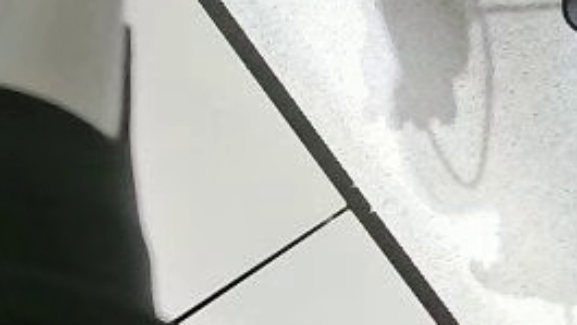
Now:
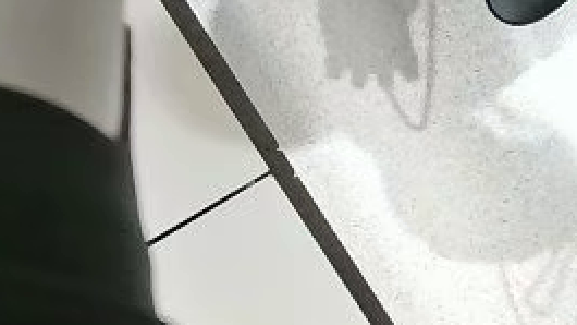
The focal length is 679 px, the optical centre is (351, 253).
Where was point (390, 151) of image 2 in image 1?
[469, 177]
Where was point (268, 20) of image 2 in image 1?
[336, 57]
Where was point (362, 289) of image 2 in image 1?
[449, 322]
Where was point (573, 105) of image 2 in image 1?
out of view
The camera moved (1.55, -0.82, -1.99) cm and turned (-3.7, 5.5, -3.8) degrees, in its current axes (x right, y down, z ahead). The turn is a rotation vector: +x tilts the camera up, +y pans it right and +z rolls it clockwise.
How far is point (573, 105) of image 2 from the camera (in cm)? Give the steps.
In image 1: out of view, so can't triangulate
Depth ≈ 58.4 cm
